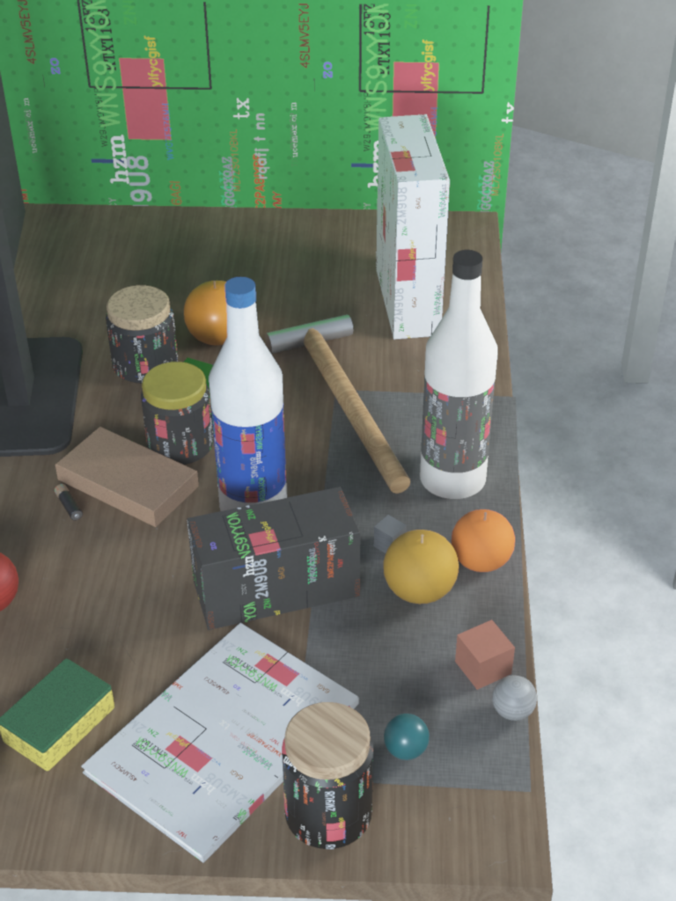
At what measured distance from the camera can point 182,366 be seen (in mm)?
1611

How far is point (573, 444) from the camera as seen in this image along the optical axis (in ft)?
9.431

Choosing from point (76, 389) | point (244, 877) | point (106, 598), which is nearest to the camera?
point (244, 877)

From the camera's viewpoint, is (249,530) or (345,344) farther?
(345,344)

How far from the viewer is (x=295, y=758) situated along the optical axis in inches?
46.65

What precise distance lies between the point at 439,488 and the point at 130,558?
353mm

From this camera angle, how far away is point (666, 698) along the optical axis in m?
2.391

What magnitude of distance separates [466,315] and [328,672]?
0.390 meters

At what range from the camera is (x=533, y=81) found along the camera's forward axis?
3743 millimetres

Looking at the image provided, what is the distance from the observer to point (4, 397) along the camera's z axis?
171.3 centimetres

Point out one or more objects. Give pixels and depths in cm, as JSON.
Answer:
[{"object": "block", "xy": [387, 532], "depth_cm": 150.8}, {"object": "jar", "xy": [140, 331], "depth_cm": 169.2}]

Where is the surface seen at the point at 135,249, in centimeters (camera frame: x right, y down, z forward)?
(-28.4, -28.2, 196.9)

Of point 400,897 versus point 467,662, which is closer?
point 400,897

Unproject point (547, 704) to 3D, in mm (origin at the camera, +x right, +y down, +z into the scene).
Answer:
(355, 431, 2382)

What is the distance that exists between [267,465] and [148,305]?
1.046 ft

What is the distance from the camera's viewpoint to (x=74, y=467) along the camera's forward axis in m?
1.596

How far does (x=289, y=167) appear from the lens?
2.003 metres

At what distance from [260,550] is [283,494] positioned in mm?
167
